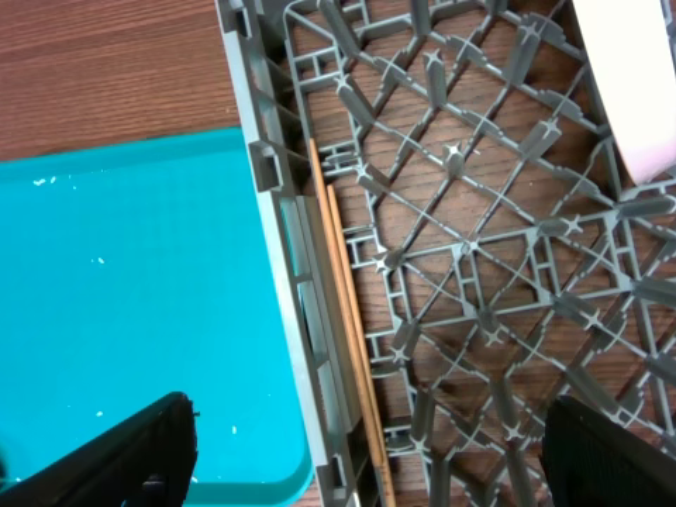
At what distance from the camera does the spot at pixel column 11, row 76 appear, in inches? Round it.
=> 17 inches.
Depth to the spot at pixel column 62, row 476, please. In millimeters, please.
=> 63 millimeters.
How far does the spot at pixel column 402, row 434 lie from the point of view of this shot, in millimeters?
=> 338 millimeters.
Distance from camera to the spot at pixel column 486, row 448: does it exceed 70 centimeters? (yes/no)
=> No.
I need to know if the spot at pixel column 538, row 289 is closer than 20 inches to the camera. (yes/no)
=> Yes.
